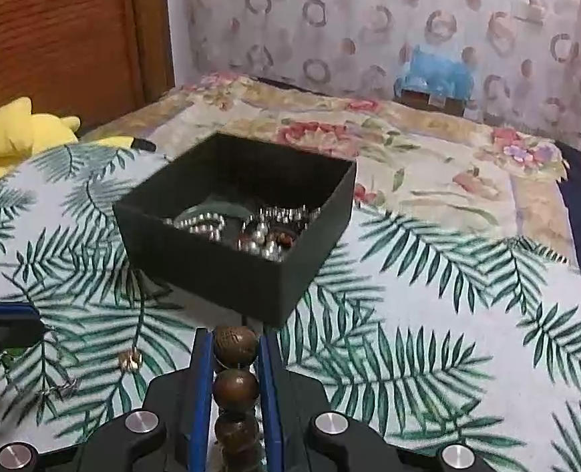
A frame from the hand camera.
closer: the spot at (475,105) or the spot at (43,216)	the spot at (43,216)
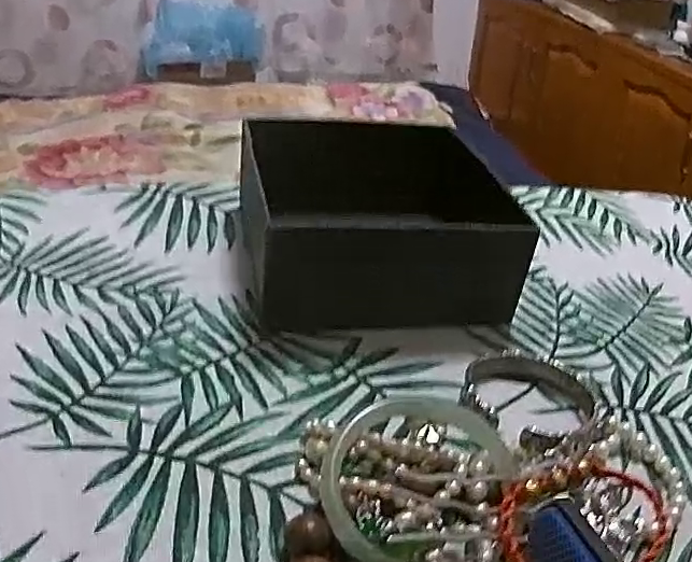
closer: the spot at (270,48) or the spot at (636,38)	the spot at (636,38)
